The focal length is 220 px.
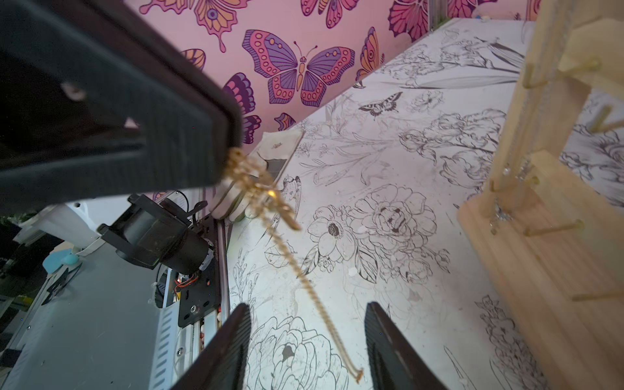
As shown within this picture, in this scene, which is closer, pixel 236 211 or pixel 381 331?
pixel 381 331

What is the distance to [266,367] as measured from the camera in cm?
25.3

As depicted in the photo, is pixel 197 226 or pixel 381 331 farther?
pixel 197 226

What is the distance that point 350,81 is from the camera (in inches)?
25.64

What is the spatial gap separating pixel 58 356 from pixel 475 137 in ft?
2.638

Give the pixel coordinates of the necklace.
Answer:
(260, 188)

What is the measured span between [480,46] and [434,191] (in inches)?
14.01

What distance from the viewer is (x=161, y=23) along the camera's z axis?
0.448 meters

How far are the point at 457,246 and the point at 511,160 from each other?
108mm

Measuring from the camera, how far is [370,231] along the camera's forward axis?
0.301 meters

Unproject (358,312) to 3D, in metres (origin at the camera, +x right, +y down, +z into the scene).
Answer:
(0.059, 0.128, 0.247)

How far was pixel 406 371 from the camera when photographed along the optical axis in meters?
0.061

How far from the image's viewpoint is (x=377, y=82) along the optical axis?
20.64 inches

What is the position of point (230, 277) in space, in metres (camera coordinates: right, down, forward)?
(-0.123, 0.131, 0.356)

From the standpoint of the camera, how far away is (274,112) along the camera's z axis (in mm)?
624

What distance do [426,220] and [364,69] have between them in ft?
1.711

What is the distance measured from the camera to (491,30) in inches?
18.17

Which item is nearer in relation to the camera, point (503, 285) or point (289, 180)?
point (503, 285)
